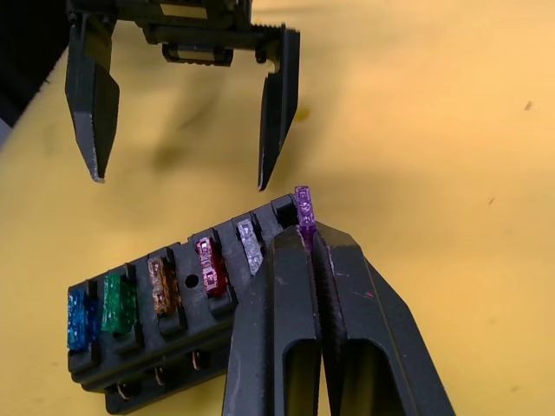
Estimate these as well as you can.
Suppose a light puff of air blows the purple small fuse at (x=305, y=211) slightly toward the camera's right. Do the purple small fuse at (x=305, y=211) and the red fuse at (x=214, y=279) end up further apart or closer together? -> Further apart.
To place a cup beside the purple small fuse at (x=305, y=211) on the side away from the red fuse at (x=214, y=279), should it go left or right of the purple small fuse at (x=305, y=211) in the image? -> Right.
If the picture loses rows of pixels from its top, does the purple small fuse at (x=305, y=211) outlast the red fuse at (x=214, y=279)? -> No.
Discarding the one that sits lower in the picture, which of the red fuse at (x=214, y=279) or the purple small fuse at (x=305, y=211) is kept? -> The purple small fuse.
